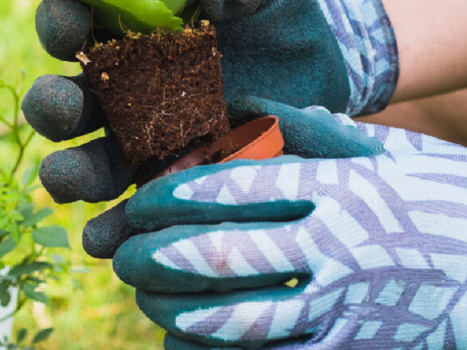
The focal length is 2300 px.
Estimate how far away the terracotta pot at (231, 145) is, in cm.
85.2
